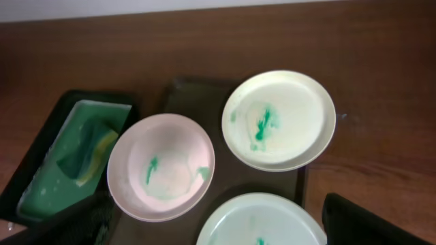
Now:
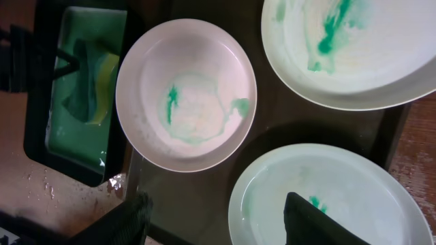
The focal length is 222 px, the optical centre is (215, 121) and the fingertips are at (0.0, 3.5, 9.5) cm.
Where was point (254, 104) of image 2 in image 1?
[212, 170]
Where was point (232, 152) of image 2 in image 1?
[196, 203]
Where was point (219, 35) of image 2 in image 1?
[193, 125]
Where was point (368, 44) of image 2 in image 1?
[282, 136]
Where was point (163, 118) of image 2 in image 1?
[143, 179]
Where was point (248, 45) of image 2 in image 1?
[212, 133]
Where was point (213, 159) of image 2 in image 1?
[179, 211]
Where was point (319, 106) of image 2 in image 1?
[258, 170]
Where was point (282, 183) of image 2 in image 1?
[237, 230]
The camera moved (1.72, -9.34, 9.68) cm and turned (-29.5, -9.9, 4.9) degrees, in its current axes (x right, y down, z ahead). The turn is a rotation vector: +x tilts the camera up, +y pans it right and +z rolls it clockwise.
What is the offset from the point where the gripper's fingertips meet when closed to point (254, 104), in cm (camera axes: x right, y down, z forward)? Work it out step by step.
Match in image 1: (212, 170)
Lens distortion: small
With the camera's turn undone = (212, 170) rotated by (29.5, 9.9, -4.9) degrees = (251, 51)
Disparity in y = 51 - 104 = -53 px
Pixels from centre = 51 - 121 = -70 px
Depth = (focal length * move down - pixels from centre * move ahead) / disparity = (222 * (-9.34) - (-70) * 9.68) / (-53) = (-2073.48 - (-677.6)) / (-53) = -1395.88 / (-53) = 26.3 cm
Right of the camera = (x - centre x) * depth / focal length = (254 - 215) * 26.3 / 222 = 4.6 cm
Down from the camera = (y - centre y) * depth / focal length = (104 - 121) * 26.3 / 222 = -2.0 cm
From the fingertips = (right, down, depth) - fingertips = (4.6, -2.0, 26.3) - (0.0, 3.5, 9.5) = (4.6, -5.5, 16.8) cm
Between the fingers? no
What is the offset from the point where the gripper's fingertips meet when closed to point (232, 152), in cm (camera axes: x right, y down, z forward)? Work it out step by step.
Match in image 1: (196, 203)
Lens distortion: small
With the camera's turn undone = (196, 203) rotated by (29.5, 9.9, -4.9) degrees = (237, 84)
Disparity in y = 84 - 152 = -68 px
Pixels from centre = 84 - 121 = -37 px
Depth = (focal length * move down - pixels from centre * move ahead) / disparity = (222 * (-9.34) - (-37) * 9.68) / (-68) = (-2073.48 - (-358.16)) / (-68) = -1715.32 / (-68) = 25.2 cm
Right of the camera = (x - centre x) * depth / focal length = (232 - 215) * 25.2 / 222 = 1.9 cm
Down from the camera = (y - centre y) * depth / focal length = (152 - 121) * 25.2 / 222 = 3.5 cm
From the fingertips = (right, down, depth) - fingertips = (1.9, 3.5, 25.2) - (0.0, 3.5, 9.5) = (1.9, 0.0, 15.7) cm
Between the fingers? no
